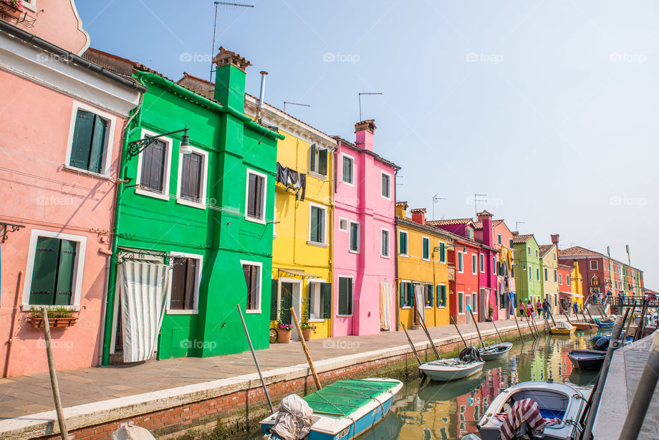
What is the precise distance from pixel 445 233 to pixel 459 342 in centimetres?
1027

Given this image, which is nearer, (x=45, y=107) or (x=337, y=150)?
(x=45, y=107)

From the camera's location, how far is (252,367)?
1062 cm

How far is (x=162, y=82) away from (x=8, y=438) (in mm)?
8938

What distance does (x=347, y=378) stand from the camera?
486 inches

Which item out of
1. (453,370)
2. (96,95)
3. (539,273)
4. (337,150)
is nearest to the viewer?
(96,95)

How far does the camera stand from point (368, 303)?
2102cm

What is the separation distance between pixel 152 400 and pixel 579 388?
9.77 m

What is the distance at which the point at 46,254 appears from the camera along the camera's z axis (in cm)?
917

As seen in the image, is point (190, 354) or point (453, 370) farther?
point (453, 370)

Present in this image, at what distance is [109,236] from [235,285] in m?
4.03

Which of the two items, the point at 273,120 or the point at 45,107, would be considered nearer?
the point at 45,107

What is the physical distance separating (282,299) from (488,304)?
2416 centimetres

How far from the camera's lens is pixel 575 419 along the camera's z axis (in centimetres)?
880

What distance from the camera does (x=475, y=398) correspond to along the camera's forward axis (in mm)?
13969

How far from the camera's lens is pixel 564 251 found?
238 ft

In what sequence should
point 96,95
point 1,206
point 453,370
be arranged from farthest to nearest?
point 453,370 > point 96,95 > point 1,206

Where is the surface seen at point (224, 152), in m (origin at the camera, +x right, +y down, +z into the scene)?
(-3.15, -2.04, 13.36)

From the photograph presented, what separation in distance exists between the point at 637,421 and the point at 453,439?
930cm

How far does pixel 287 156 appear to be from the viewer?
57.2 ft

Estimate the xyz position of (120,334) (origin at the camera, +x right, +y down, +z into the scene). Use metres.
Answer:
(-4.99, 2.73, 10.65)

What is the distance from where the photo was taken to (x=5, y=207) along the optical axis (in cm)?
854

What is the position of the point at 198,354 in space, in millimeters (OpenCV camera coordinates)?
(-3539, 3615, 12010)
